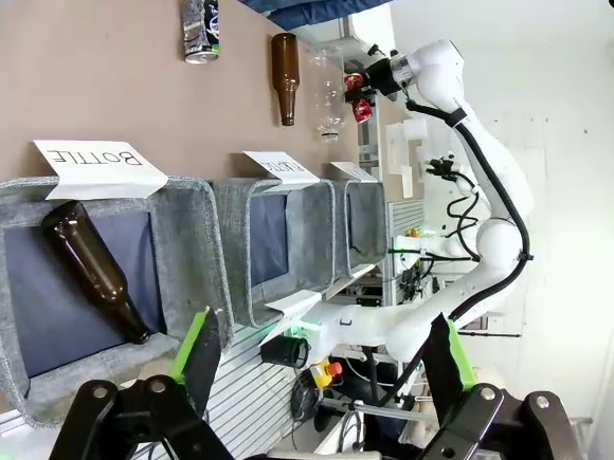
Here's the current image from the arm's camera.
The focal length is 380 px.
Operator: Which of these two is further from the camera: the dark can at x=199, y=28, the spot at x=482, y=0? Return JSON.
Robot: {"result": "spot at x=482, y=0"}
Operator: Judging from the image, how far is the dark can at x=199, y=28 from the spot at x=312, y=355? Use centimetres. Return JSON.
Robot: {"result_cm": 88.7}
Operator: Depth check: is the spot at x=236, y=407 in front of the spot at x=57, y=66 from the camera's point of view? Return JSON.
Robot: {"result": false}
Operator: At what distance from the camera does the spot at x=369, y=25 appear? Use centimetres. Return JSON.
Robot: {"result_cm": 152.2}
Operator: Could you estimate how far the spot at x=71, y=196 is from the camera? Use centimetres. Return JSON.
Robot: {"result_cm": 33.3}
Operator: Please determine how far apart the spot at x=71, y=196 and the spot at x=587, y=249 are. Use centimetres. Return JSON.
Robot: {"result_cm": 403.6}
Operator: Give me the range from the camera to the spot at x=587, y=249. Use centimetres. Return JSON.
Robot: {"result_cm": 305.0}
